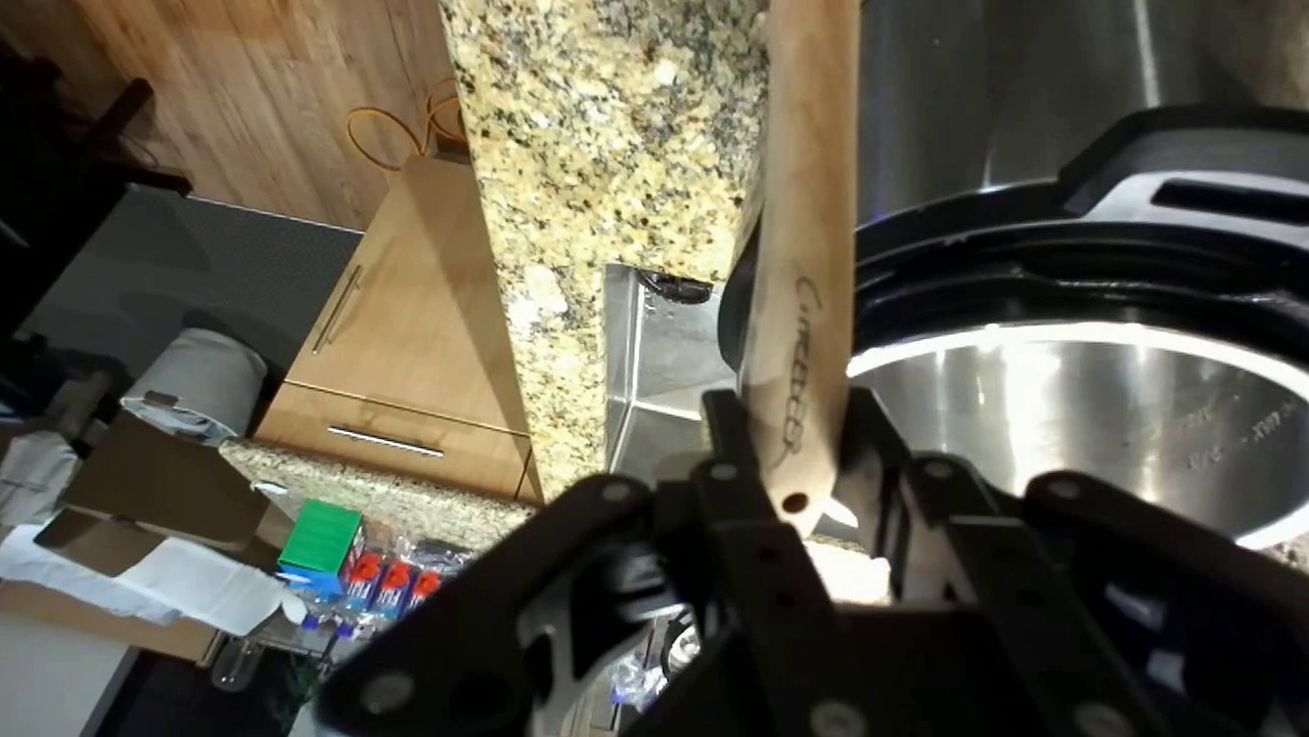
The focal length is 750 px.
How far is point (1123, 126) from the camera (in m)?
0.188
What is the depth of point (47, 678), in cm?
414.0
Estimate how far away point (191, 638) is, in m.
4.480
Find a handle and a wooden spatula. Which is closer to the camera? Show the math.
Handle: at (339, 431), depth ≈ 128.1 cm
Wooden spatula: at (798, 334), depth ≈ 15.8 cm
Compare the depths: 15.8 < 128.1
Closer to the camera: wooden spatula
